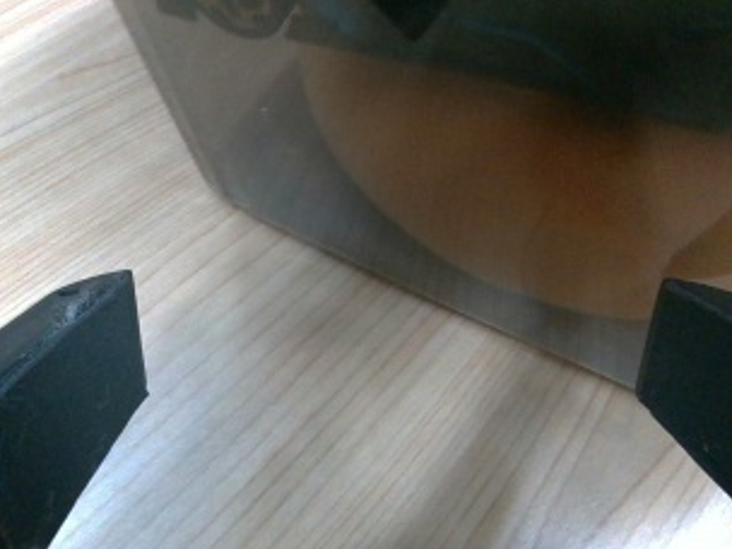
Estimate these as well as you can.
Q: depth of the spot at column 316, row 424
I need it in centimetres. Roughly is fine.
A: Roughly 13 centimetres.
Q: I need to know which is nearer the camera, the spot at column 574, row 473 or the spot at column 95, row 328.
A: The spot at column 95, row 328.
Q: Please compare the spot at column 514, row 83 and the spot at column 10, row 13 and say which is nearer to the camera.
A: The spot at column 514, row 83.
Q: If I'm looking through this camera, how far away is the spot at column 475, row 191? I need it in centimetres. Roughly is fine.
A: Roughly 11 centimetres.
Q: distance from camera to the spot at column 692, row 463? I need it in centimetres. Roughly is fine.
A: Roughly 14 centimetres.
